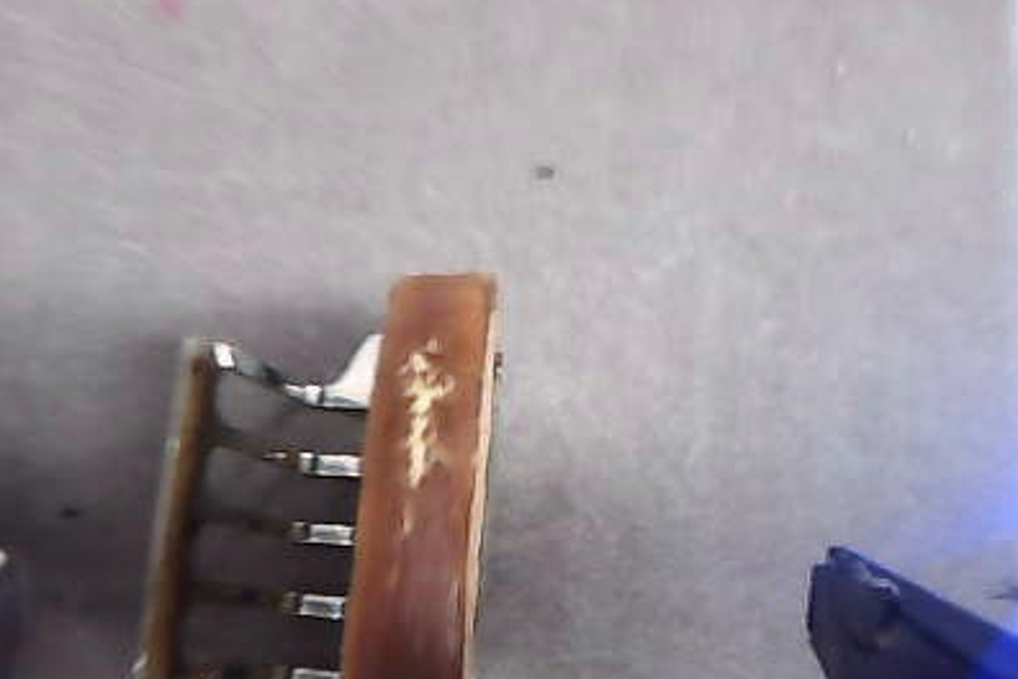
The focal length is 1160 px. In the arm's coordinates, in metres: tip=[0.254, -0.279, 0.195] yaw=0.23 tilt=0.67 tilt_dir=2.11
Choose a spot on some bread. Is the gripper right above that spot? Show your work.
Bread: at (420, 590)
Spot straight below the gripper: (490, 613)
Offset right in the image ≈ -0.010 m
Offset up in the image ≈ 0.003 m
Image right, in the arm's axes = (cos(yaw), sin(yaw)) = (cos(0.23), sin(0.23)) = (0.974, 0.228)
Image up, in the arm's axes = (-sin(yaw), cos(yaw)) = (-0.228, 0.974)
Move = offset right × image right + offset up × image up = -0.010 × (0.974, 0.228) + 0.003 × (-0.228, 0.974) = (-0.010, 0.001) m
New position = tip + move = (0.254, -0.279) + (-0.010, 0.001) = (0.244, -0.278) m
Distance to move = √((-0.010)² + 0.001²) = 0.010 m
Lined up (within 0.02 m)? 0.010 < 0.02, so yes
